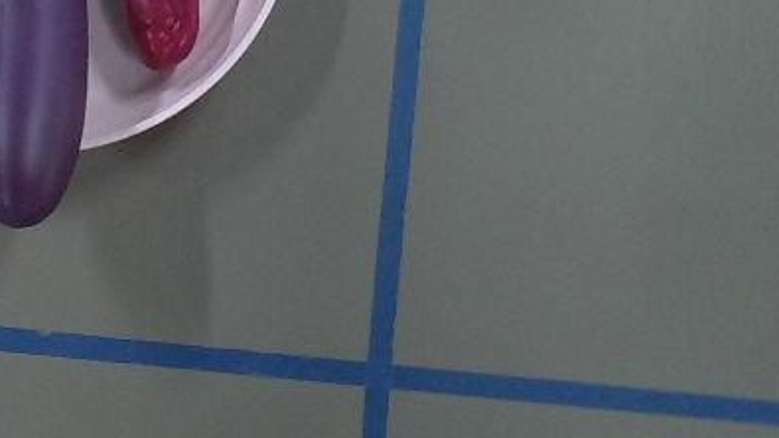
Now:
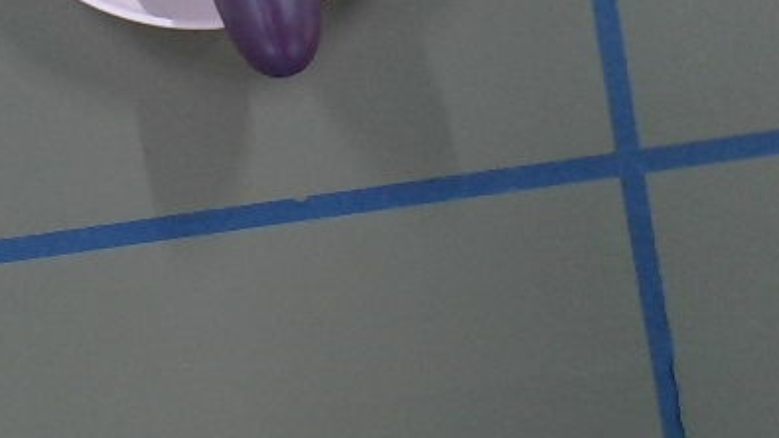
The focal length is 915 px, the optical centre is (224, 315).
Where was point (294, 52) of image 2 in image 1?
[27, 206]
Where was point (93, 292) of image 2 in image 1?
out of view
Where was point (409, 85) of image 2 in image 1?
[181, 246]
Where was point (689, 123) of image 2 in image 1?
[444, 351]
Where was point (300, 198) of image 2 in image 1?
[45, 332]
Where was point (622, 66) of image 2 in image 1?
[393, 279]
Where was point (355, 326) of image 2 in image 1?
out of view
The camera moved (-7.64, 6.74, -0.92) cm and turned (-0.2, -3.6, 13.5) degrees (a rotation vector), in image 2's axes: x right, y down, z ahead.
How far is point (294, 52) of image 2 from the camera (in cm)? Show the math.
Match in image 1: (27, 206)
Lens distortion: small
Without the rotation = (27, 206) rotated by (0.2, 3.6, -13.5) degrees = (66, 246)
Disparity in x = 66 - 294 = -228 px
Pixels from centre = 66 - 224 = -158 px
Depth = (focal length × move right - pixels from centre × move ahead) / disparity = (915 × (-7.64) - (-158) × (-0.92)) / (-228) = (-6990.6 - 145.36) / (-228) = -7135.96 / (-228) = 31.3 cm
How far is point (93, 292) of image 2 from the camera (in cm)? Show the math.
Match in image 1: out of view, so can't triangulate
Depth by eye ≈ 38.2 cm
